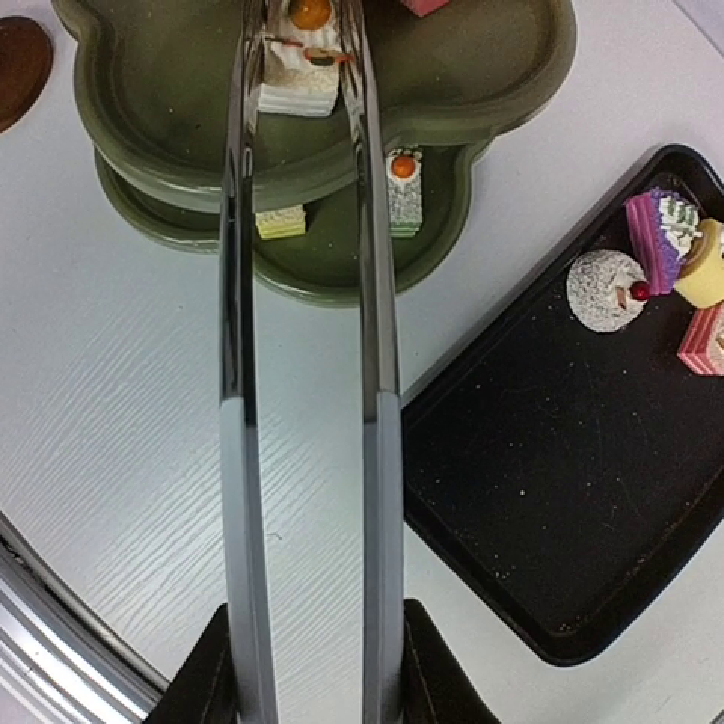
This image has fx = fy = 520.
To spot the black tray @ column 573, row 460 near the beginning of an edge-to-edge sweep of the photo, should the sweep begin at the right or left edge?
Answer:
Right
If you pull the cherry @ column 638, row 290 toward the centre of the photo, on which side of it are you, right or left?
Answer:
Left
